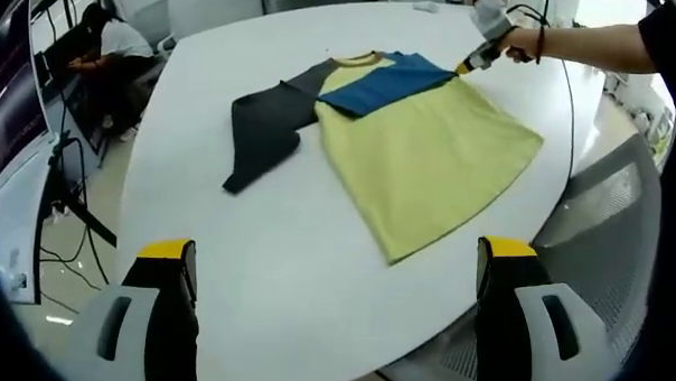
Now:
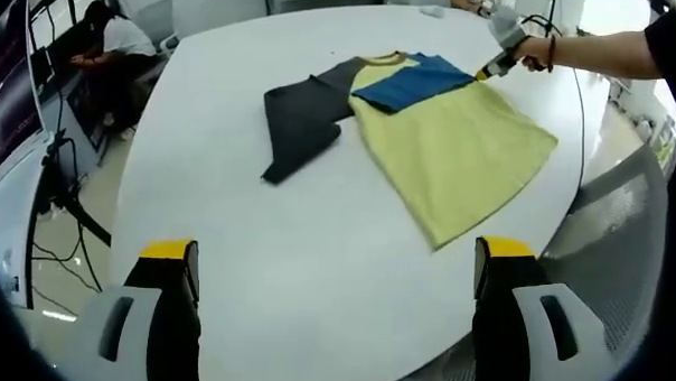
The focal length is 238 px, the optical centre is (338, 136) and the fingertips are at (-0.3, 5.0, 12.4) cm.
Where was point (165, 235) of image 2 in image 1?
[163, 236]
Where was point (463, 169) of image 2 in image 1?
[432, 175]
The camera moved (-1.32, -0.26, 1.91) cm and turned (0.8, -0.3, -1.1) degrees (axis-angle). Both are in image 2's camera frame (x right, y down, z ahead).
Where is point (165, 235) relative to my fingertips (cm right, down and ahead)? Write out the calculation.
Same point in image 1: (163, 236)
Lens distortion: too large to triangulate
Depth ≈ 20.6 cm
Right of the camera ≈ -20.4 cm
Down from the camera ≈ 11.6 cm
From the fingertips = (right, down, depth) - fingertips = (-20.4, 11.6, 20.6) - (-0.3, 5.0, 12.4) = (-20.1, 6.6, 8.2) cm
Would the fingertips close on that exact spot? no
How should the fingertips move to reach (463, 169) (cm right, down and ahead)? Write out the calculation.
Same point in image 1: (432, 175)
Lens distortion: too large to triangulate
Depth ≈ 28.4 cm
Right of the camera ≈ 16.7 cm
Down from the camera ≈ 4.4 cm
From the fingertips = (right, down, depth) - fingertips = (16.7, 4.4, 28.4) - (-0.3, 5.0, 12.4) = (17.0, -0.6, 16.0) cm
Would the fingertips close on that exact spot? no
